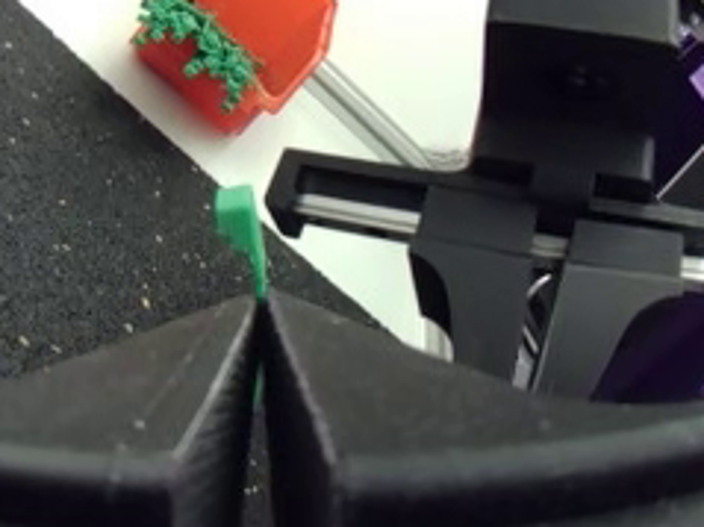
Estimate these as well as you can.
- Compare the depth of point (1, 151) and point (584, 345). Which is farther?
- point (1, 151)
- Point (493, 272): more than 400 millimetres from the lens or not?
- no
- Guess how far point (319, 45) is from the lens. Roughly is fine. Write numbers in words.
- five hundred seventy-two millimetres
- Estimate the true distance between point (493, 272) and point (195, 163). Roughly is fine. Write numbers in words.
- four hundred nineteen millimetres
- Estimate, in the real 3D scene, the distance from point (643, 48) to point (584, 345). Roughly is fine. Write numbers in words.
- sixty-eight millimetres
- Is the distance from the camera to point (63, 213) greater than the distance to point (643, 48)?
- yes
